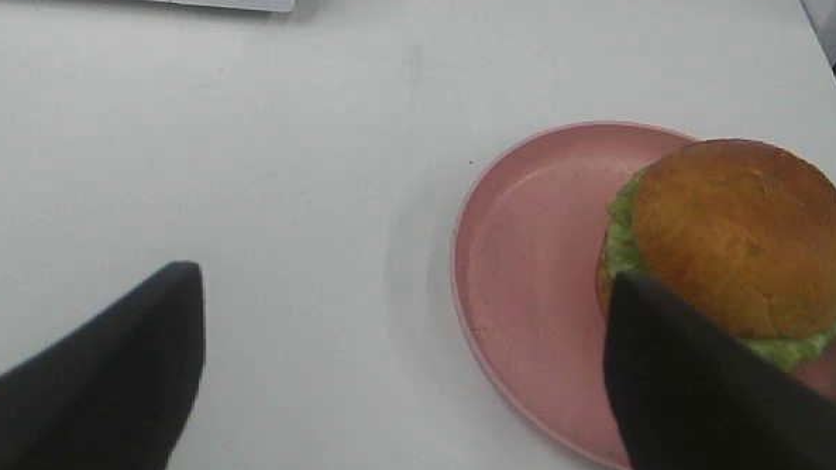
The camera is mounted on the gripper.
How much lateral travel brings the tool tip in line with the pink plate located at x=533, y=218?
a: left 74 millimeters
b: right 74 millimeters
b
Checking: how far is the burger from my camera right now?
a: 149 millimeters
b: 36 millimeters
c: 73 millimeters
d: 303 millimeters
d
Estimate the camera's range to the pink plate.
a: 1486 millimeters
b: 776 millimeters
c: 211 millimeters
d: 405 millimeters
d
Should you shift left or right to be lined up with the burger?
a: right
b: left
a
